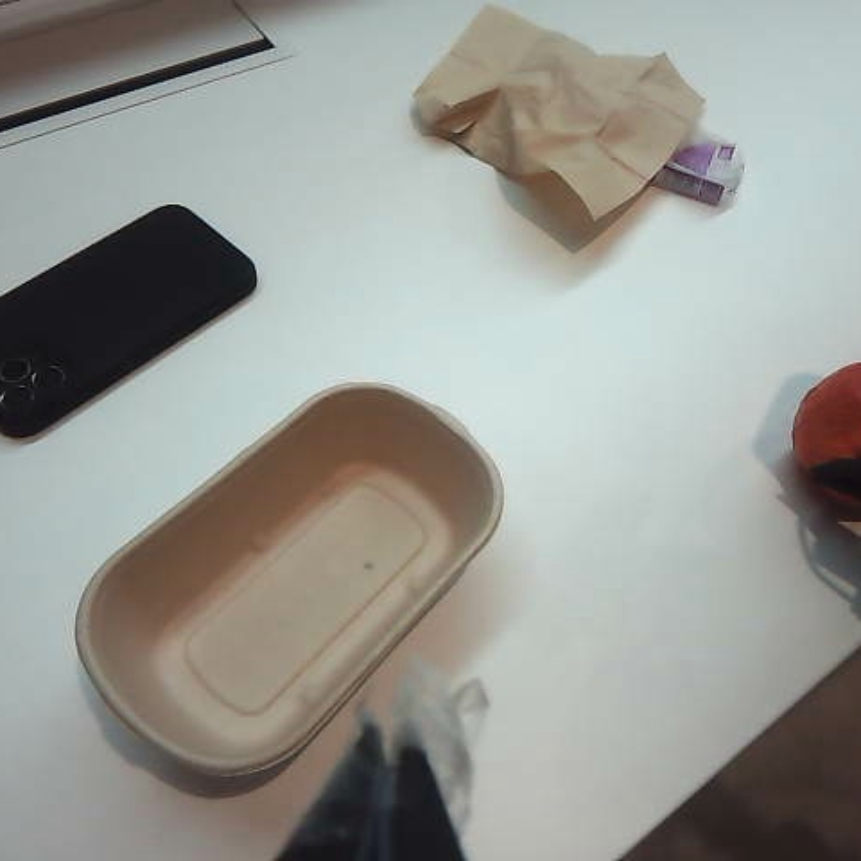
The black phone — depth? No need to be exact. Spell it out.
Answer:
four hundred forty-seven millimetres
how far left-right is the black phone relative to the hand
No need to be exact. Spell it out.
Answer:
left: two hundred six millimetres
